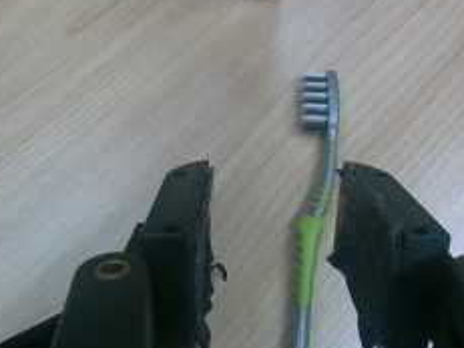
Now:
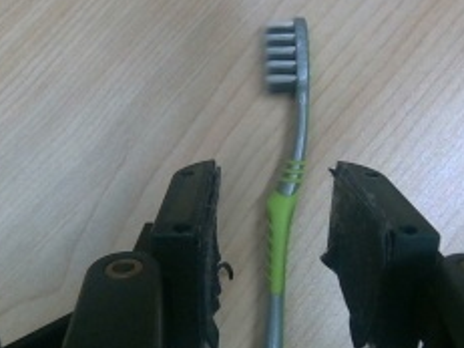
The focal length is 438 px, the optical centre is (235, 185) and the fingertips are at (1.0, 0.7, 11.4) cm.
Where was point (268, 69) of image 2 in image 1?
[303, 110]
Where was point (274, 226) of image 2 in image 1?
[303, 244]
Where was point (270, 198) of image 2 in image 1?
[300, 220]
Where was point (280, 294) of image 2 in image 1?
[307, 308]
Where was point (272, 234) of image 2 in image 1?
[301, 251]
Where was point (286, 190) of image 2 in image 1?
[315, 212]
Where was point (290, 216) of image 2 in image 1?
[318, 236]
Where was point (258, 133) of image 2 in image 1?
[291, 165]
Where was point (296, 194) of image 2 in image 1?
[324, 217]
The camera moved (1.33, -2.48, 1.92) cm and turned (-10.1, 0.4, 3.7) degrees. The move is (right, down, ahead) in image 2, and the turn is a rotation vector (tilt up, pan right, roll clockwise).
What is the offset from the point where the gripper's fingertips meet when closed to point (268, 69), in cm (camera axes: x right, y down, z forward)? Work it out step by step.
Same point in image 1: (303, 110)
Lens distortion: small
Corrected for the turn = (303, 110) rotated by (10.1, -0.4, -3.7) degrees = (295, 23)
Parallax in y = 23 − 69 = -46 px
Pixels from centre = 23 − 185 = -162 px
Depth = (focal length × move down − pixels from centre × move ahead) ÷ parallax = (438 × (-2.48) − (-162) × 1.92) ÷ (-46) = (-1086.24 − (-311.04)) ÷ (-46) = -775.2 ÷ (-46) = 16.9 cm
Right of the camera = (x − centre x) × depth ÷ focal length = (268 − 235) × 16.9 ÷ 438 = 1.3 cm
Down from the camera = (y − centre y) × depth ÷ focal length = (69 − 185) × 16.9 ÷ 438 = -4.5 cm
Offset = (right, down, depth) − fingertips = (1.3, -4.5, 16.9) − (1.0, 0.7, 11.4) = (0.3, -5.2, 5.5) cm
Is that point where the fingertips would close? no
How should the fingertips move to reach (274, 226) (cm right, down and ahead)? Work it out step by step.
Same point in image 1: (303, 244)
Lens distortion: small
Corrected for the turn = (303, 244) rotated by (10.1, -0.4, -3.7) degrees = (301, 162)
Parallax in y = 162 − 226 = -64 px
Pixels from centre = 162 − 185 = -23 px
Depth = (focal length × move down − pixels from centre × move ahead) ÷ parallax = (438 × (-2.48) − (-23) × 1.92) ÷ (-64) = (-1086.24 − (-44.16)) ÷ (-64) = -1042.08 ÷ (-64) = 16.3 cm
Right of the camera = (x − centre x) × depth ÷ focal length = (274 − 235) × 16.3 ÷ 438 = 1.5 cm
Down from the camera = (y − centre y) × depth ÷ focal length = (226 − 185) × 16.3 ÷ 438 = 1.5 cm
Offset = (right, down, depth) − fingertips = (1.5, 1.5, 16.3) − (1.0, 0.7, 11.4) = (0.5, 0.8, 4.9) cm
Is that point where the fingertips would close? no
